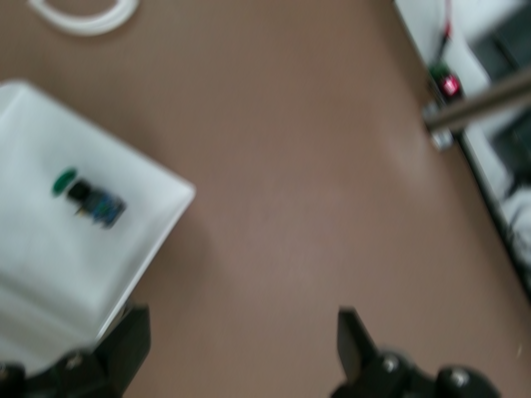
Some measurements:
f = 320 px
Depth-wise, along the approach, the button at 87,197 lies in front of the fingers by 22.4 cm.
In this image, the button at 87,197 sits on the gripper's left.
